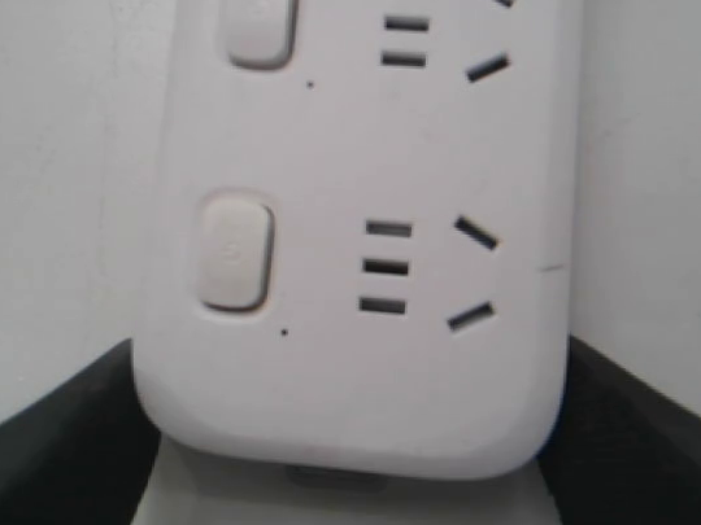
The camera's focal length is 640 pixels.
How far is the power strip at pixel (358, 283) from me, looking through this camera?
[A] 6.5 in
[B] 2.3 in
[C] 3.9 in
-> C
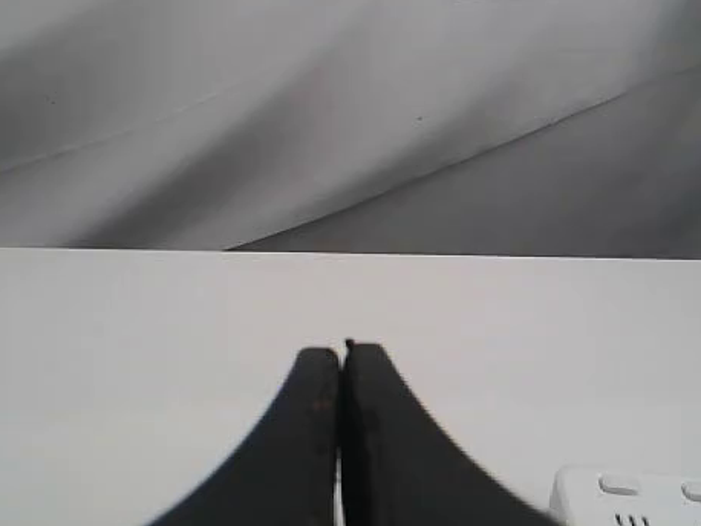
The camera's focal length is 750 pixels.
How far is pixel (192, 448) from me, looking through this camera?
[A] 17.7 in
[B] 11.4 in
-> A
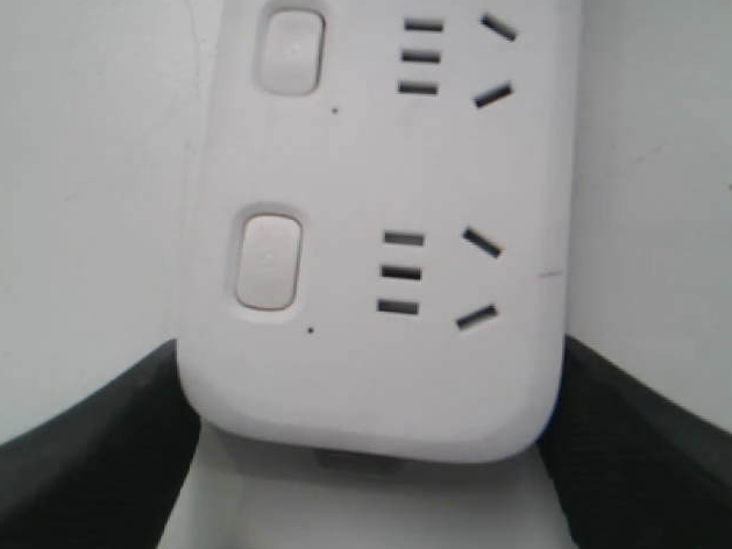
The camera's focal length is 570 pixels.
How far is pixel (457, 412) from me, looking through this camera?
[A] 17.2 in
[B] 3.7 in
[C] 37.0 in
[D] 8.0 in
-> B
